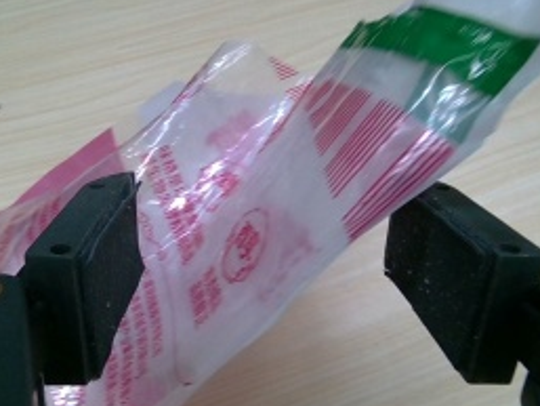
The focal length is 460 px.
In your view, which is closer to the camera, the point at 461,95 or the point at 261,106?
the point at 461,95

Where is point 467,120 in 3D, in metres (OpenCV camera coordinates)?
(0.032, -0.014, 0.078)

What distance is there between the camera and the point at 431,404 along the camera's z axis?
0.569 feet

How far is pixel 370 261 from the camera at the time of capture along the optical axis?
0.700 ft

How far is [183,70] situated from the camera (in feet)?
1.03

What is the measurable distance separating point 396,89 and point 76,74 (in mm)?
287

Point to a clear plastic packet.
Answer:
(284, 215)

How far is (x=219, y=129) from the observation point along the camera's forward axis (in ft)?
0.36

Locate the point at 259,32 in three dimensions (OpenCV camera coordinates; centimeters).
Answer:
(-0.9, -12.7, 34.2)

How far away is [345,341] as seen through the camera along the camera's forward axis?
18.9 centimetres

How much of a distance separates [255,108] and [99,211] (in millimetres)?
47

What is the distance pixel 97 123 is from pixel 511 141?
24.3 centimetres

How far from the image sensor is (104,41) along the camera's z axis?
34.0 centimetres

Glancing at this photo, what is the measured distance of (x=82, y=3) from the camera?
381mm

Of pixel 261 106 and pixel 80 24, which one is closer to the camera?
pixel 261 106

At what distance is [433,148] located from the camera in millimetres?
78

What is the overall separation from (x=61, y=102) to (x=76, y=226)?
9.80 inches

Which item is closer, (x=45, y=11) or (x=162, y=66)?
(x=162, y=66)
